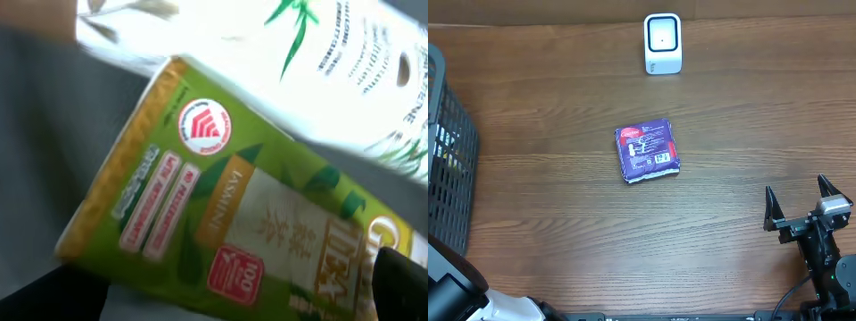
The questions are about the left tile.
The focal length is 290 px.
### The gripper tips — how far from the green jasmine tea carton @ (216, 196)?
31 millimeters

